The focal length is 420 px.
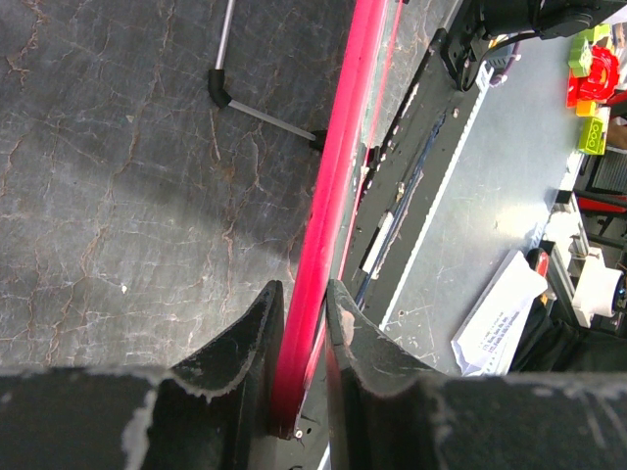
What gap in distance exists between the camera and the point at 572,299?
94.9 cm

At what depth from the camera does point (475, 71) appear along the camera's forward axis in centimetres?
51.7

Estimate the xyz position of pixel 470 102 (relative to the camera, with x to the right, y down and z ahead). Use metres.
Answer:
(0.197, -0.167, 0.534)

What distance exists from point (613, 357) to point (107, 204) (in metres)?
1.138

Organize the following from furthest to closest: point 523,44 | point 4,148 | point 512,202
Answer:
1. point 512,202
2. point 523,44
3. point 4,148

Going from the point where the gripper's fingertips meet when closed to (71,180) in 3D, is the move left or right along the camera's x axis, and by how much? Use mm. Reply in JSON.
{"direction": "left", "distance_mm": 133}

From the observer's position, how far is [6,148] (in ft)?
0.699

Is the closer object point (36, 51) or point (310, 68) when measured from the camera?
point (36, 51)

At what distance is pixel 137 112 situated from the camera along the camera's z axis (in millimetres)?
256

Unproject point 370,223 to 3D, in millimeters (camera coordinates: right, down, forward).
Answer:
(59, -11, 437)

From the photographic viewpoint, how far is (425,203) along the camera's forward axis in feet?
1.636

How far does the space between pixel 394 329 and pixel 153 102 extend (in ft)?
1.188

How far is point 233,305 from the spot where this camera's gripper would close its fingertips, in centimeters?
19.5

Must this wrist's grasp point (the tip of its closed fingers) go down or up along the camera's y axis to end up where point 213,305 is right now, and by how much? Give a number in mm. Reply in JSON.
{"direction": "down", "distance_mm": 34}

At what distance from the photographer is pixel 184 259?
295 millimetres

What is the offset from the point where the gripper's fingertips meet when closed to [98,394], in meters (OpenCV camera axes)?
(-0.013, -0.006, -0.116)

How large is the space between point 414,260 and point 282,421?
42.3 centimetres

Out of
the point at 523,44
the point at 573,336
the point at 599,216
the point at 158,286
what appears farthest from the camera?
the point at 599,216

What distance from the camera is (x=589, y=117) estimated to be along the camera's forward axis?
858mm

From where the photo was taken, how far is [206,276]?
0.310 m

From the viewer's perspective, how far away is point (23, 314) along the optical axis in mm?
231

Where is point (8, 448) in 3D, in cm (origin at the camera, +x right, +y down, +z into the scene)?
(-2.3, 1.6, 3.1)

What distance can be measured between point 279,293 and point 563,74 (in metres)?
0.833

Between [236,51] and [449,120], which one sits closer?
[236,51]

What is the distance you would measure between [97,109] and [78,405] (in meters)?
0.248

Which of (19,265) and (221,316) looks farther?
(221,316)

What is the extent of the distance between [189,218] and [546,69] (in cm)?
66.9
